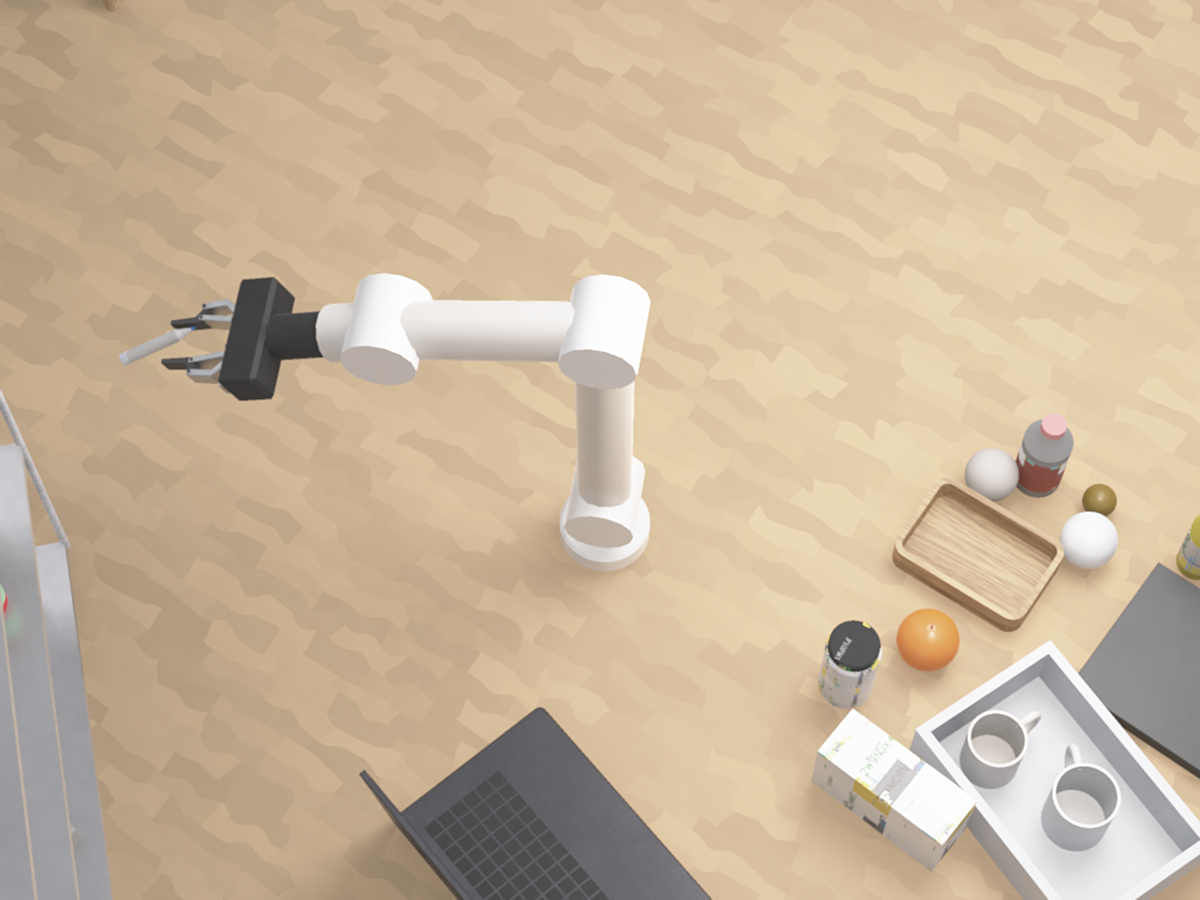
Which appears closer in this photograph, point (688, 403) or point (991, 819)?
point (991, 819)

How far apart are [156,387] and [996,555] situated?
1087 mm

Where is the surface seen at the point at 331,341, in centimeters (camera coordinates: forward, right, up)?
(267.2, -29.3, 11.9)

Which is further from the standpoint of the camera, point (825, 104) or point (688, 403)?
point (825, 104)

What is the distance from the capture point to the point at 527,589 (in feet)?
9.88

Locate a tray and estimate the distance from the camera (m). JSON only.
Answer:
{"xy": [977, 554], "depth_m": 3.029}

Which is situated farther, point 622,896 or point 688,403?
point 688,403

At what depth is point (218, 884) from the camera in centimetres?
283.7

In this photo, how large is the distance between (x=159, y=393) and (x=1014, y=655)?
1.13 m

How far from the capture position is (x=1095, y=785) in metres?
2.85

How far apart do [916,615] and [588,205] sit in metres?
0.74

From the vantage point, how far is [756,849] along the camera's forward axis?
9.371ft

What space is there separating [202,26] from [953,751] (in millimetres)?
1447

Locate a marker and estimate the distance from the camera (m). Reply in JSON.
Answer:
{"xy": [154, 345], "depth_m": 2.795}

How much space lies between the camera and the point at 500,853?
2.84m

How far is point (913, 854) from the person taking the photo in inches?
111.86

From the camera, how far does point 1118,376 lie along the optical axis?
3.15m

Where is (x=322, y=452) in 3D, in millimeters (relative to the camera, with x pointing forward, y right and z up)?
(3097, -351, -3)

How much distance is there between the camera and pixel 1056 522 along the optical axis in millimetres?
3053
